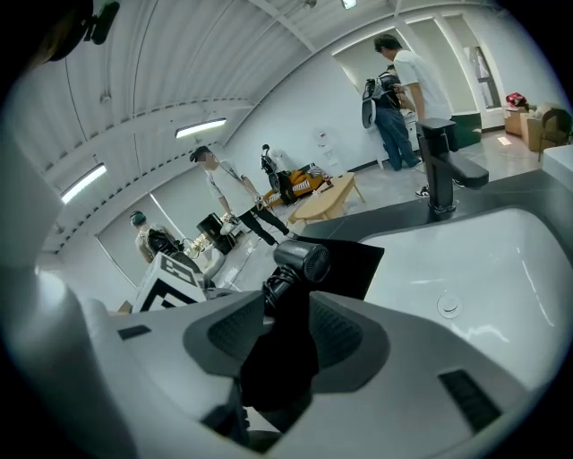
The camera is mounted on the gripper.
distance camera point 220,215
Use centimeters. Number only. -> 394.8
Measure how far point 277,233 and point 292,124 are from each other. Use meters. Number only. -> 2.660
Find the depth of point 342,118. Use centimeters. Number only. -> 230.5
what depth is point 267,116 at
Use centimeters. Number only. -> 289.7
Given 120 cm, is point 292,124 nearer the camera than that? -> no
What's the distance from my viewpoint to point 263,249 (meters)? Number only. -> 2.386
